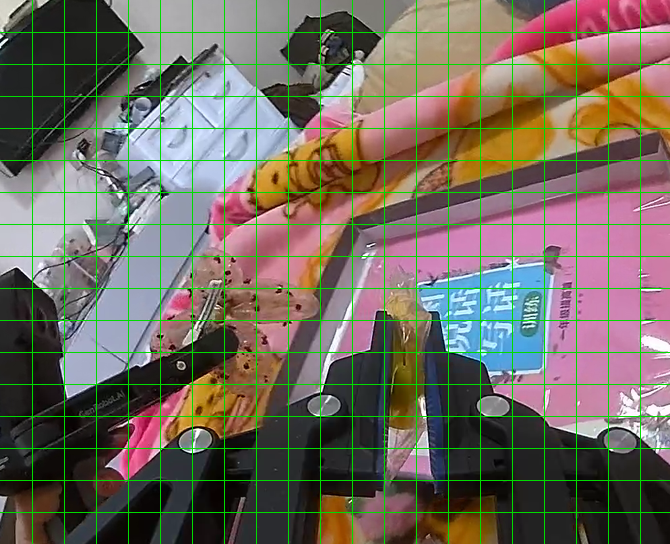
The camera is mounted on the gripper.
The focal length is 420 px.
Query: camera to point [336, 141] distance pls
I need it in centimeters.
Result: Somewhere near 49.5 centimetres.
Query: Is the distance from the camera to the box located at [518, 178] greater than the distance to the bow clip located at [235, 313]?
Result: Yes
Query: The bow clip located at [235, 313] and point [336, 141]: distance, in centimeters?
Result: That's roughly 31.0 centimetres.
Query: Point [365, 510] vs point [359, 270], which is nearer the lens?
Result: Point [365, 510] is closer.
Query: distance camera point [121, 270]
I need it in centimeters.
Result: Around 116.3 centimetres.
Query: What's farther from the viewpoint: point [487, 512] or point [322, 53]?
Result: Point [322, 53] is the farther one.
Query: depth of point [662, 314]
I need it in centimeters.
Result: 18.1 centimetres from the camera.
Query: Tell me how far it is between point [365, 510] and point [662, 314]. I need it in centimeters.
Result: Roughly 20.7 centimetres.
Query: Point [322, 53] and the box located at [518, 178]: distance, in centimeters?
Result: Approximately 197.2 centimetres.
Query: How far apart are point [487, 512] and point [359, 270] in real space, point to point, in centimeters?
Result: roughly 26.8 centimetres
